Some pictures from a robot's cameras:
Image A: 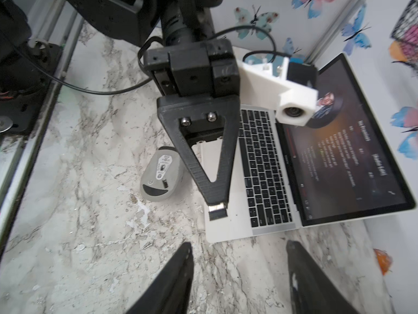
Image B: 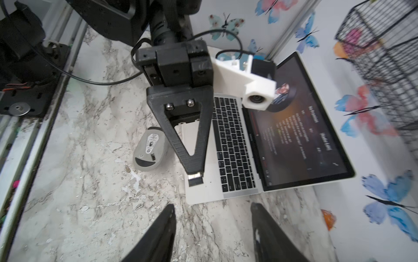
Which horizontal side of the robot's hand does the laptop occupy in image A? right
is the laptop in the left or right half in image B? right
